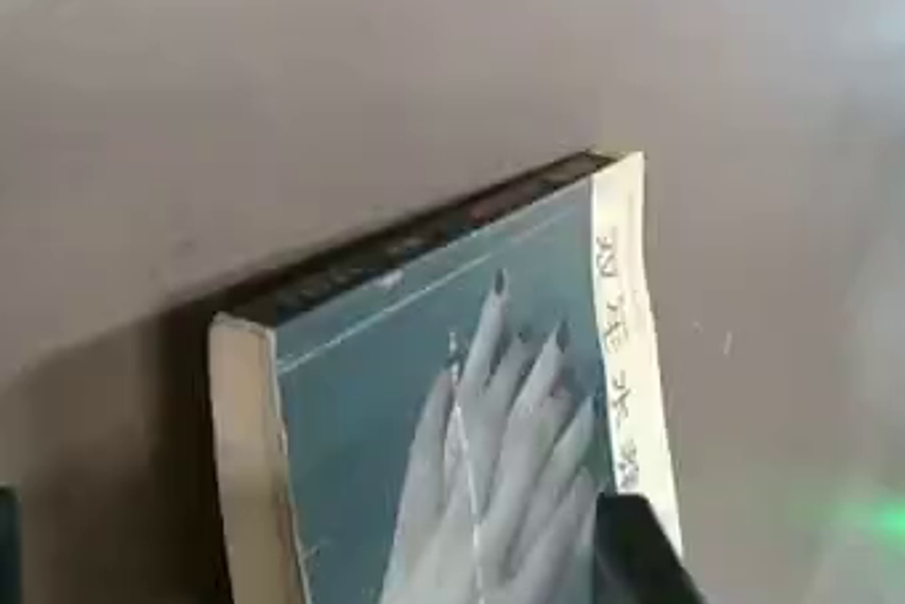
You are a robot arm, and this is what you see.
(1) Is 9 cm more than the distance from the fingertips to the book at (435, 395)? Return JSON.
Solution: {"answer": true}
